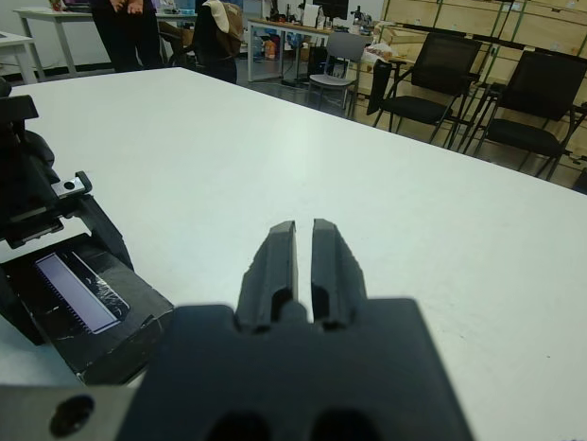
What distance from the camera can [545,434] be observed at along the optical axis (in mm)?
148

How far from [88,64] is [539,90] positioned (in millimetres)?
4556

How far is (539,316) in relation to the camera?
0.719 ft

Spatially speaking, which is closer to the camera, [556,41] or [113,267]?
[113,267]

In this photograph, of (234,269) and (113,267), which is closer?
(113,267)

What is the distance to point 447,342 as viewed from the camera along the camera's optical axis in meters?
0.195

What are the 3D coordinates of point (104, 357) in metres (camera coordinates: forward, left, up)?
(0.146, 0.100, -0.072)

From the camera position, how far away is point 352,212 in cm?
32.0

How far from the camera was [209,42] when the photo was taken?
77.33 inches

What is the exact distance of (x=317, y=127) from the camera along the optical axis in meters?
0.537

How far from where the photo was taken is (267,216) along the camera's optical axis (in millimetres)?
299

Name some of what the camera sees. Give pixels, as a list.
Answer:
- person [129,29]

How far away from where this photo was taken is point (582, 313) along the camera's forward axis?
0.225 metres

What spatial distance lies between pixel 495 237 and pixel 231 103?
53.7 centimetres

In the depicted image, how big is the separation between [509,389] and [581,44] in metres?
2.692

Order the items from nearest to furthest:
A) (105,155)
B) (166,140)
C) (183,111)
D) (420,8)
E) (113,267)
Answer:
(113,267) < (105,155) < (166,140) < (183,111) < (420,8)

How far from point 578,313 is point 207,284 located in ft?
1.038

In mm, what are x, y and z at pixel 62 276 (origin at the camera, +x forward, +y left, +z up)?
(183, 149, -37)
